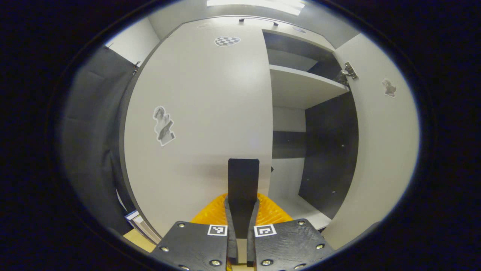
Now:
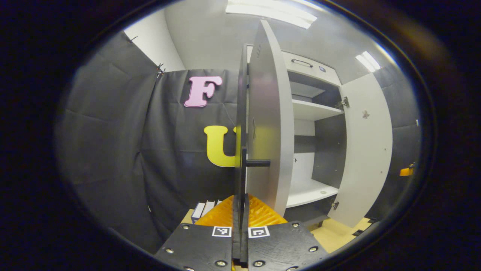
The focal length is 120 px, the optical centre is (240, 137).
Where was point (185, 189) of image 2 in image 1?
hidden
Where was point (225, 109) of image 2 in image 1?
hidden
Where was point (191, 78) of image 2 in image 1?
hidden
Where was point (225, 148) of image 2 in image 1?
hidden
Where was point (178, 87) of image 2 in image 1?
hidden
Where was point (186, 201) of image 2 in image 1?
hidden
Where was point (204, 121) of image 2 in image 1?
hidden
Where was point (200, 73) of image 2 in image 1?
hidden
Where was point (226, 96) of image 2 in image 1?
hidden
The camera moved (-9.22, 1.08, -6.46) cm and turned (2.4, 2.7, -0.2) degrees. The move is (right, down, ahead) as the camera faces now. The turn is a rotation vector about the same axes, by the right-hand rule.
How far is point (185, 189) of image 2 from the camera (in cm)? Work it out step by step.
Match in image 1: hidden, so can't triangulate
Estimated depth ≈ 61.5 cm
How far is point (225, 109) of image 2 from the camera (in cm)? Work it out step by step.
Match in image 1: hidden, so can't triangulate
Estimated depth ≈ 75.5 cm
